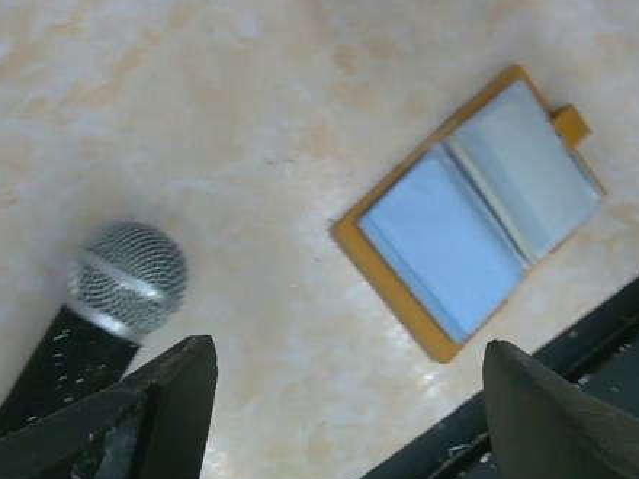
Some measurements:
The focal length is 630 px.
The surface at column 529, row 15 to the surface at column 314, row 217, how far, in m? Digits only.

0.190

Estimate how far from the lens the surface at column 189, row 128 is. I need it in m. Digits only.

0.322

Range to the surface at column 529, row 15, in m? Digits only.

0.390

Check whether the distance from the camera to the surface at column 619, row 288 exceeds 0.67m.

no

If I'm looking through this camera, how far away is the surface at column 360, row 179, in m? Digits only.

0.351

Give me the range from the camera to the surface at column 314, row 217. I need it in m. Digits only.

0.341

